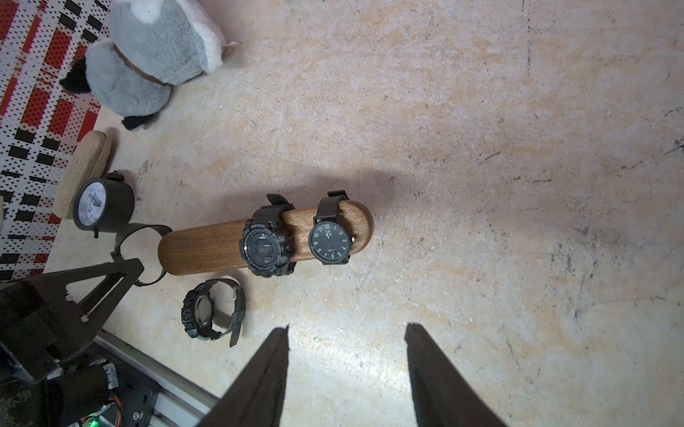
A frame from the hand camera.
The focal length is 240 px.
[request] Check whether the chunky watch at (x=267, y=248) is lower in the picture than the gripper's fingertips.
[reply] No
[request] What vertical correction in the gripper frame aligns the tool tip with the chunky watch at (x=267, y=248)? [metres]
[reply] 0.045 m down
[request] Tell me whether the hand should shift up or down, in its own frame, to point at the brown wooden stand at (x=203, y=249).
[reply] Down
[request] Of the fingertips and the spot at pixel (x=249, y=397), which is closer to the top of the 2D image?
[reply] The fingertips
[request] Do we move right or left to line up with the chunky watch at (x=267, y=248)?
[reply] Left
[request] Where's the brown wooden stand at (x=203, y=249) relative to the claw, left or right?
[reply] Left
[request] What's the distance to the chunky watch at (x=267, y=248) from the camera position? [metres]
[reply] 0.230 m
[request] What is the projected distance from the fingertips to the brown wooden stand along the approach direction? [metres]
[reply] 0.157 m
